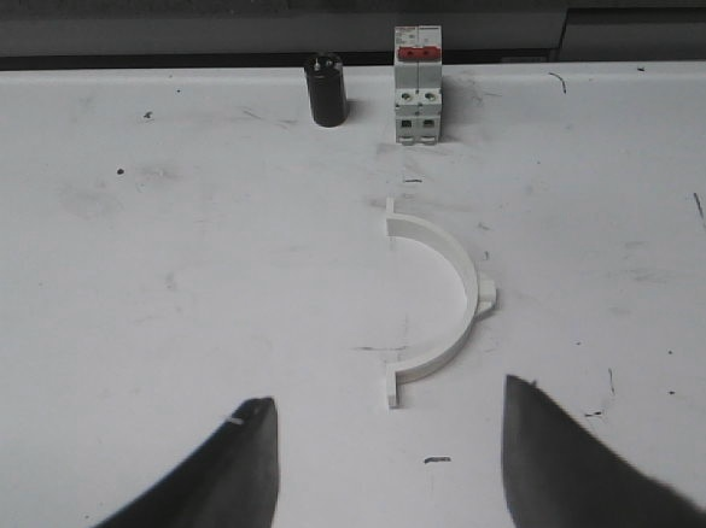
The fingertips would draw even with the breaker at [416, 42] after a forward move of 37.6 cm.
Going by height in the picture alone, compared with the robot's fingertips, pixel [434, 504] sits lower.
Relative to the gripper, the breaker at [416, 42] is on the right.
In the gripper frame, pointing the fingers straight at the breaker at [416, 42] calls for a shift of 2.0 cm to the right and 7.7 cm up.
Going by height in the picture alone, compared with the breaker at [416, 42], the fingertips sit lower.
